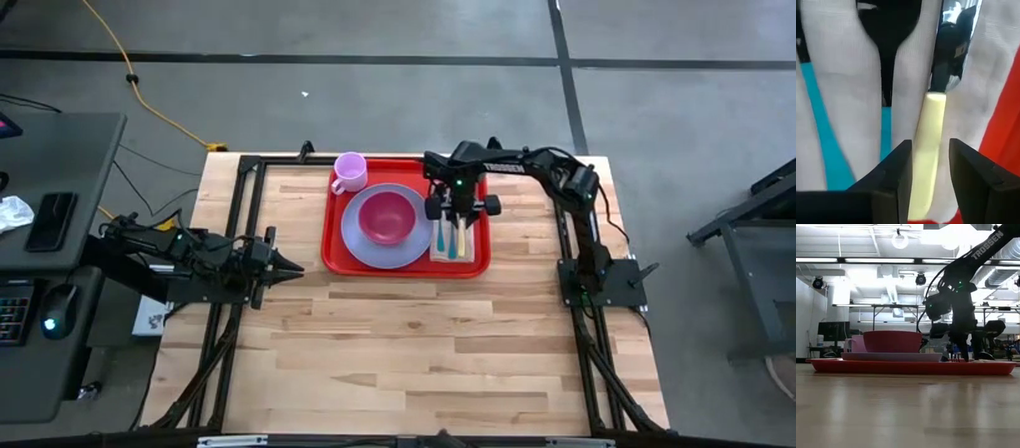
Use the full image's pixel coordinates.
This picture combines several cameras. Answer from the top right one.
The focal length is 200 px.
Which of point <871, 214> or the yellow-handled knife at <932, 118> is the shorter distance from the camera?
Point <871, 214> sits closer.
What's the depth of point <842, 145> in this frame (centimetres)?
12.2 cm.
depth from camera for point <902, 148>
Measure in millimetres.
Maybe 91 mm.
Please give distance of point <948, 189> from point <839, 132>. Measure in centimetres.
It comes to 9.0 cm.
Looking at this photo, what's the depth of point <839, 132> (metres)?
Approximately 0.116 m.
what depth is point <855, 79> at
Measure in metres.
That's 0.100 m.
